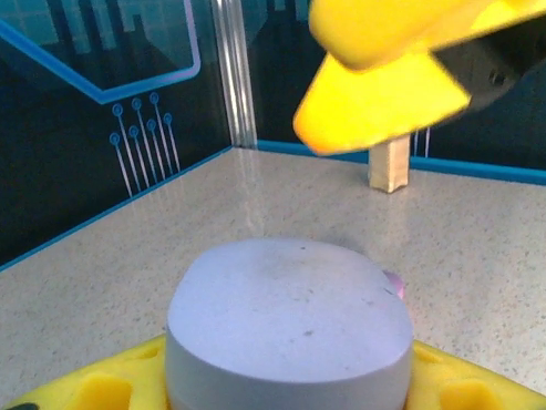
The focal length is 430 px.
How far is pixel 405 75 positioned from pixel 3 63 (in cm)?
52.7

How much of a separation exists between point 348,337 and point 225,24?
805mm

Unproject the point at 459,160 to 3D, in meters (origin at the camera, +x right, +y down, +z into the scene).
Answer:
(0.297, -0.072, 0.681)

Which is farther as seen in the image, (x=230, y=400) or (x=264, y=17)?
(x=264, y=17)

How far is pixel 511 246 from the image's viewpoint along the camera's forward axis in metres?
0.44

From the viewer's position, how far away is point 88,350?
1.209 ft

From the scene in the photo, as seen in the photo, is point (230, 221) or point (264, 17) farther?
point (264, 17)

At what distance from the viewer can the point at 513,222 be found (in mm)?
482

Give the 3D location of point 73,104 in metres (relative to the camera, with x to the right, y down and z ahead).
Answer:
(-0.271, -0.136, 0.588)

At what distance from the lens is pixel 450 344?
333 mm

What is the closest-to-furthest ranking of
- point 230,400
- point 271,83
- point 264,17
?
point 230,400, point 264,17, point 271,83

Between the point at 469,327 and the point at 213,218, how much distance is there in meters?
0.34

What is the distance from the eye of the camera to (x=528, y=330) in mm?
335

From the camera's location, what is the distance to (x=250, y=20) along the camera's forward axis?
2.555ft

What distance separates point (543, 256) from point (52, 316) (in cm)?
48.4

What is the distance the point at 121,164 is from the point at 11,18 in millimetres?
236

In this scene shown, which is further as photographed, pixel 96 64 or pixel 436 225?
pixel 96 64

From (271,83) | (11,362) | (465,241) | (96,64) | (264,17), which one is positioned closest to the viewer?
(11,362)

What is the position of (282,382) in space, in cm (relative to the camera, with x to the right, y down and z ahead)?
(0.1, 2.1, 5.1)

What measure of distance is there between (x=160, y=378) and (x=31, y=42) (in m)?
0.59

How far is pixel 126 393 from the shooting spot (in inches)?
2.68

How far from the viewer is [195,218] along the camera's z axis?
57.4 centimetres

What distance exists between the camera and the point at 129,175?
26.87 inches
